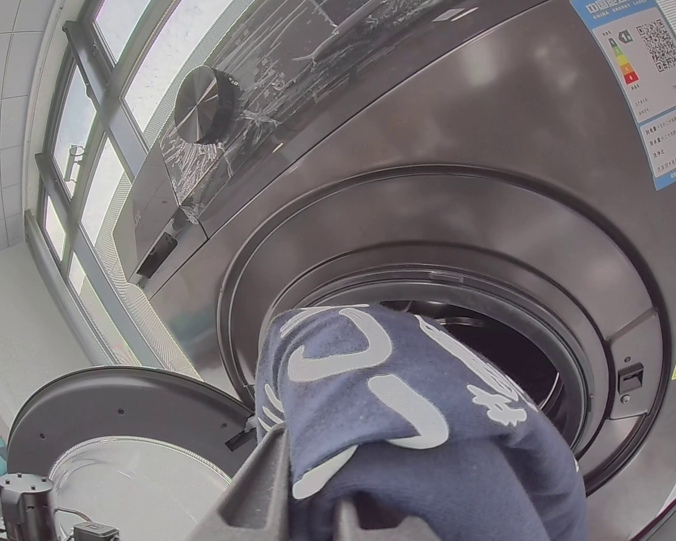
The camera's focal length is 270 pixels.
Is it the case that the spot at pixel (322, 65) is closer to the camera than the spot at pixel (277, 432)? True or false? False.
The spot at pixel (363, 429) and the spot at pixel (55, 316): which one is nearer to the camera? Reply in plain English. The spot at pixel (363, 429) is closer to the camera.
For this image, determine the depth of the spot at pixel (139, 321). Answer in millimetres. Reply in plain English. Roughly 2017 mm from the viewpoint.
